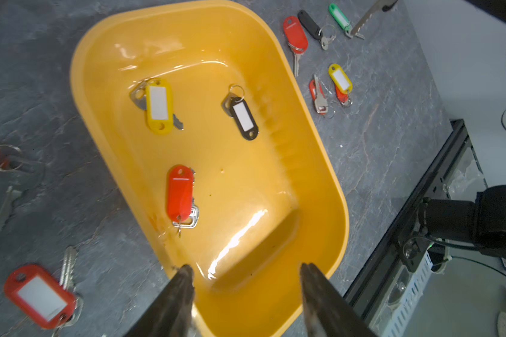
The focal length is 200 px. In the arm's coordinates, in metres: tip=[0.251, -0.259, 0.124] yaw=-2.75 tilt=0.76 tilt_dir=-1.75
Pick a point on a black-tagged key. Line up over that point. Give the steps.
Black-tagged key: pixel (240, 111)
Spot straight below the gripper: (193, 230)
Offset right in the picture: about 0.047 m
Offset up in the picture: about 0.118 m
Picture right, in the arm's axes = (cos(yaw), sin(yaw)) = (cos(-2.75), sin(-2.75)) = (-0.924, -0.382)
Picture up, in the arm's axes = (-sin(yaw), cos(yaw)) = (0.382, -0.924)
Move = offset right * picture right + offset up * picture up = 0.047 * (-0.924, -0.382) + 0.118 * (0.382, -0.924) = (0.002, -0.127) m
New position = tip + move = (0.251, -0.259) + (0.002, -0.127) = (0.253, -0.386) m
Distance to move = sqrt(0.002^2 + (-0.127)^2) = 0.127 m
Already lined up (within 0.02 m)? 0.127 >= 0.02, so no
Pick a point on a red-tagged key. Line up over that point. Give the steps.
Red-tagged key: pixel (180, 185)
Spot straight below the gripper: (193, 230)
Offset right in the picture: about -0.015 m
Offset up in the picture: about 0.040 m
Picture right, in the arm's axes = (cos(yaw), sin(yaw)) = (cos(-2.75), sin(-2.75)) = (-0.924, -0.382)
Picture up, in the arm's axes = (-sin(yaw), cos(yaw)) = (0.382, -0.924)
Move = offset right * picture right + offset up * picture up = -0.015 * (-0.924, -0.382) + 0.040 * (0.382, -0.924) = (0.029, -0.031) m
New position = tip + move = (0.251, -0.259) + (0.029, -0.031) = (0.280, -0.290) m
Distance to move = sqrt(0.029^2 + (-0.031)^2) = 0.042 m
Already lined up (within 0.02 m)? 0.042 >= 0.02, so no
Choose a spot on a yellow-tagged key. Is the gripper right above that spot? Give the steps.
Yellow-tagged key: pixel (340, 79)
Spot straight below the gripper: (193, 230)
Offset right in the picture: about 0.215 m
Offset up in the picture: about 0.194 m
Picture right, in the arm's axes = (cos(yaw), sin(yaw)) = (cos(-2.75), sin(-2.75)) = (-0.924, -0.382)
Picture up, in the arm's axes = (-sin(yaw), cos(yaw)) = (0.382, -0.924)
Move = offset right * picture right + offset up * picture up = 0.215 * (-0.924, -0.382) + 0.194 * (0.382, -0.924) = (-0.125, -0.261) m
New position = tip + move = (0.251, -0.259) + (-0.125, -0.261) = (0.126, -0.520) m
Distance to move = sqrt((-0.125)^2 + (-0.261)^2) = 0.289 m
Lined up (within 0.02 m)? 0.289 >= 0.02, so no
